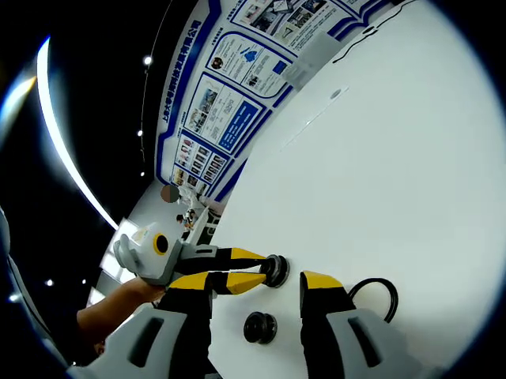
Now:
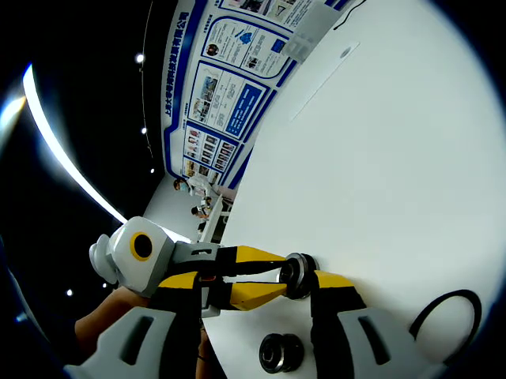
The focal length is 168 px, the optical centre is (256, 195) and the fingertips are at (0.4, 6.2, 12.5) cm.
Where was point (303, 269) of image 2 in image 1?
[277, 266]
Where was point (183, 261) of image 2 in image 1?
[190, 257]
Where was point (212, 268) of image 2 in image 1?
[213, 262]
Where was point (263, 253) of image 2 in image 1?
[250, 253]
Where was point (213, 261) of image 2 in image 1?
[213, 258]
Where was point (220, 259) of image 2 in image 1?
[219, 256]
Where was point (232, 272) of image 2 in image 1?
[228, 265]
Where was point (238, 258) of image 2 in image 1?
[232, 256]
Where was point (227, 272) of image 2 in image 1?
[224, 265]
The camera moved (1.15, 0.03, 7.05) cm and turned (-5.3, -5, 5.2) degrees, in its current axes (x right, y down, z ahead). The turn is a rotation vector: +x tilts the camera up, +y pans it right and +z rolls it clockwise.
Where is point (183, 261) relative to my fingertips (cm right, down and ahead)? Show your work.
Same point in image 1: (190, 257)
Lens distortion: significant, but it mostly cancels in the depth
Without the rotation = (190, 257) rotated by (5.3, 5, -5.2) degrees = (213, 243)
Parallax in x = 213 - 183 = 30 px
Pixels from centre = 213 - 256 = -43 px
Depth = (focal length * move right - pixels from centre * move ahead) / parallax = (168 * 1.15 - (-43) * 7.05) / 30 = (193.2 - (-303.15)) / 30 = 496.35 / 30 = 16.5 cm
Right of the camera ~ -8.1 cm
Down from the camera ~ 7.4 cm
Offset = (right, down, depth) - fingertips = (-8.1, 7.4, 16.5) - (0.4, 6.2, 12.5) = (-8.5, 1.2, 4.0) cm
Is that point where the fingertips would close? no
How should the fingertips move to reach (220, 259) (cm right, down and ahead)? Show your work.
Same point in image 1: (219, 256)
Lens distortion: small
Without the rotation = (219, 256) rotated by (5.3, 5, -5.2) degrees = (240, 241)
Parallax in x = 240 - 220 = 20 px
Pixels from centre = 240 - 256 = -16 px
Depth = (focal length * move right - pixels from centre * move ahead) / parallax = (168 * 1.15 - (-16) * 7.05) / 20 = (193.2 - (-112.8)) / 20 = 306 / 20 = 15.3 cm
Right of the camera ~ -3.4 cm
Down from the camera ~ 6.2 cm
Offset = (right, down, depth) - fingertips = (-3.4, 6.2, 15.3) - (0.4, 6.2, 12.5) = (-3.8, 0.0, 2.8) cm
Is that point where the fingertips would close? no
